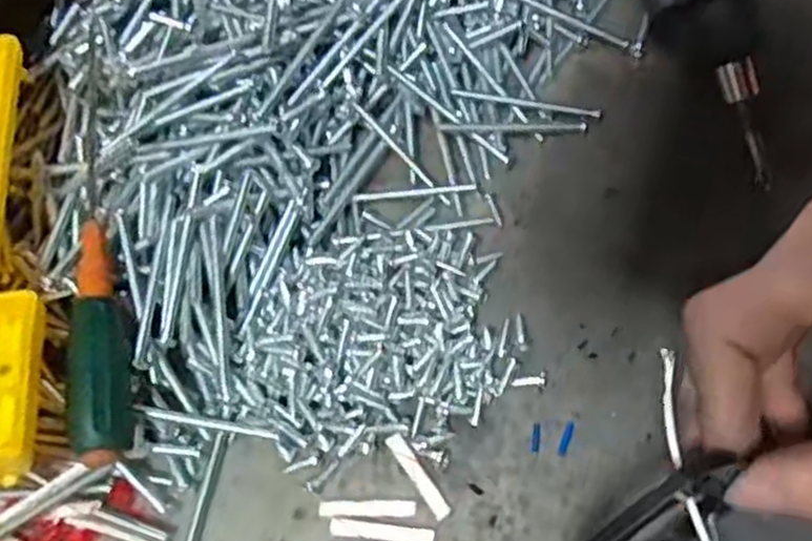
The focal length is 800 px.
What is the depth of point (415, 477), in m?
0.246
